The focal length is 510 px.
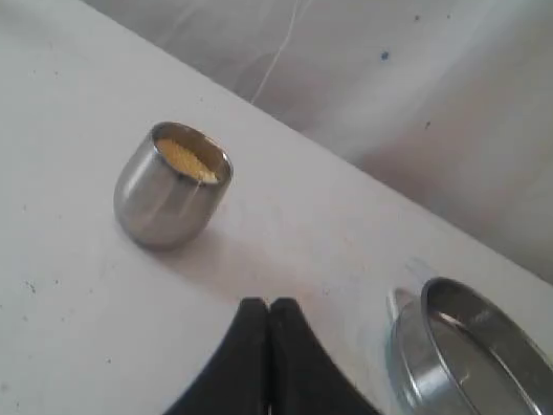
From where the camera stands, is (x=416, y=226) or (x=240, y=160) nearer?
(x=240, y=160)

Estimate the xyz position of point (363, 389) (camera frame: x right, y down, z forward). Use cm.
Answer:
(6.7, 13.9, 40.2)

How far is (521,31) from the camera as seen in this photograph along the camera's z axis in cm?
69.4

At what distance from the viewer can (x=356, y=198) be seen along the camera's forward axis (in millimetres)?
691

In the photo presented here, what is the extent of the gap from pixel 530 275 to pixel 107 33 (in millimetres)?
739

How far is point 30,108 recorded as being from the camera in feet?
1.394

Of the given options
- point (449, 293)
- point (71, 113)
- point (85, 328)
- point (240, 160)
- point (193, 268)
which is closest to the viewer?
point (85, 328)

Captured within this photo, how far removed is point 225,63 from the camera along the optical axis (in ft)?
2.487

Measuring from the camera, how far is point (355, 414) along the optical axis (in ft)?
0.239

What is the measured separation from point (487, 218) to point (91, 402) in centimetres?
73.4

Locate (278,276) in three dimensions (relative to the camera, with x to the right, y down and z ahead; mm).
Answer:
(1, 60, 449)

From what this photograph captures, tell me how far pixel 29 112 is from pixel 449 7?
0.540 metres

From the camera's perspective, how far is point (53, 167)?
38.5 centimetres

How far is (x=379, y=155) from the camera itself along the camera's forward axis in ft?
2.633

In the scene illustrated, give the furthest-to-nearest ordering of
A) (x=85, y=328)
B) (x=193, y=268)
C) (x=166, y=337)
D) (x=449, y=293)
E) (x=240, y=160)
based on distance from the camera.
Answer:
(x=240, y=160), (x=449, y=293), (x=193, y=268), (x=166, y=337), (x=85, y=328)

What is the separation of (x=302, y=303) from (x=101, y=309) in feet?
0.595

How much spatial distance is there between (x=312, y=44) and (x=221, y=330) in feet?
1.646

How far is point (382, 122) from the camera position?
0.777 m

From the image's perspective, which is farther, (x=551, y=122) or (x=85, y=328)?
(x=551, y=122)

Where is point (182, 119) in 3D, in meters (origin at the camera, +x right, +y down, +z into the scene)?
(-0.105, -0.098, 0.573)

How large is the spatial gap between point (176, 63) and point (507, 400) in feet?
1.789

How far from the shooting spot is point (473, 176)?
81.2 centimetres

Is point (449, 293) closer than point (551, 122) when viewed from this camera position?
Yes
